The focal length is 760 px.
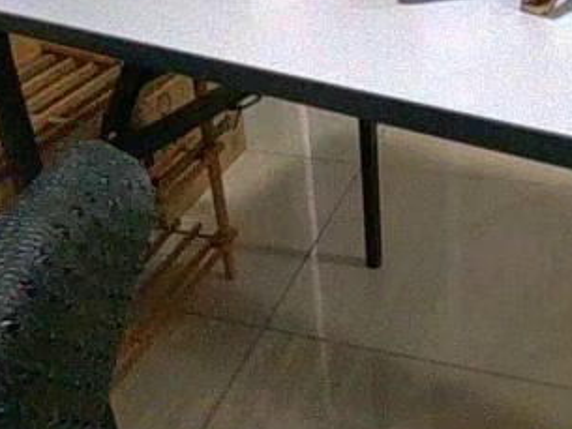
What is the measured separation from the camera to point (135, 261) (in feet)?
0.325

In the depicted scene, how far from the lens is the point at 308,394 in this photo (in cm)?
113.6

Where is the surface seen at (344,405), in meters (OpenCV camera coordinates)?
(0.085, 0.263, 1.108)

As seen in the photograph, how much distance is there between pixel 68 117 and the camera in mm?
986

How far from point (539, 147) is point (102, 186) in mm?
276

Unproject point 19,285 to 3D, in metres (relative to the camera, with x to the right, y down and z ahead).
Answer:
(-0.023, 0.006, 0.071)

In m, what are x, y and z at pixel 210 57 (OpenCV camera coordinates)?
(-0.043, -0.091, 0.439)

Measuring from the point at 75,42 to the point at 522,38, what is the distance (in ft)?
0.965

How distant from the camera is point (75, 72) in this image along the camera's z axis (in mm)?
1090

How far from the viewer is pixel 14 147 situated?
28.49 inches

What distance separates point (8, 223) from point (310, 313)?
3.934ft

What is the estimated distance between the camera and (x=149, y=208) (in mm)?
105

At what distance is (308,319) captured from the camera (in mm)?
1258

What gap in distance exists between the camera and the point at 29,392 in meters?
0.070

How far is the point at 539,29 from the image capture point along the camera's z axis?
1.376ft
